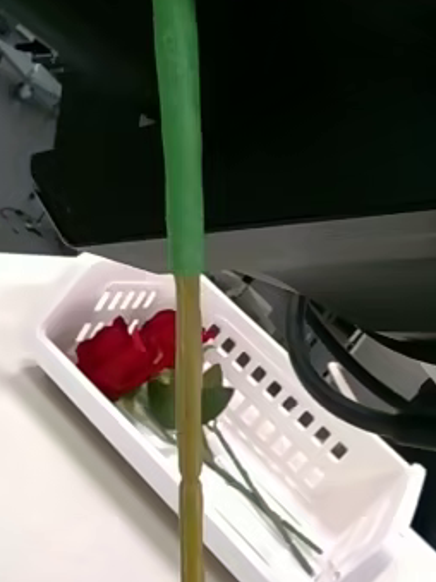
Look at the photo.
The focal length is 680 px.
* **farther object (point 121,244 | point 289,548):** Point 289,548.
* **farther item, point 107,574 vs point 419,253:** Point 107,574.
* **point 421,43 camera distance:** 3.1 in.
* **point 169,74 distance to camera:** 3.0 in.
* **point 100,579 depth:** 18.1 in.
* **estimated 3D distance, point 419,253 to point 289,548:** 23.9 in.
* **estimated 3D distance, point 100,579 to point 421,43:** 17.9 in.
